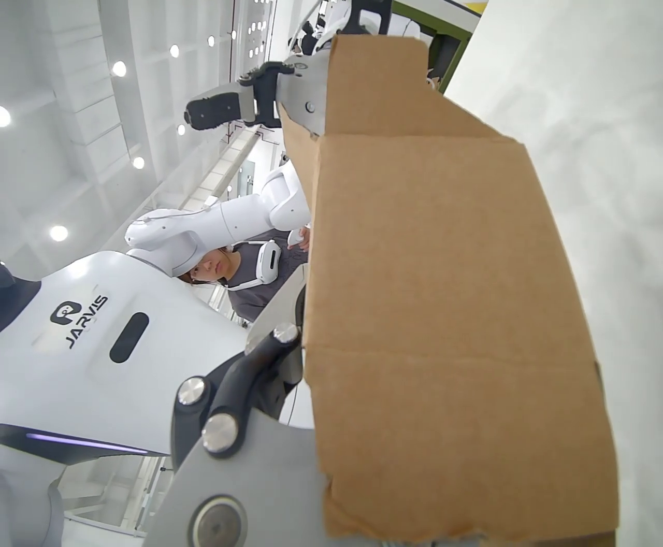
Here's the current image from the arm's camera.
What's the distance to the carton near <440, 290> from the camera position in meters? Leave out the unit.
0.07

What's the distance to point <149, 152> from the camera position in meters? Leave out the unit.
4.72

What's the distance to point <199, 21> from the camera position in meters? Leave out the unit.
4.74

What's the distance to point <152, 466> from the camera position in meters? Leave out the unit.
4.09

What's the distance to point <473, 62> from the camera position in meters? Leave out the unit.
0.42

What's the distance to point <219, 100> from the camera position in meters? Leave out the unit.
0.17

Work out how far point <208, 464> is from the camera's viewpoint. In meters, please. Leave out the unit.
0.05

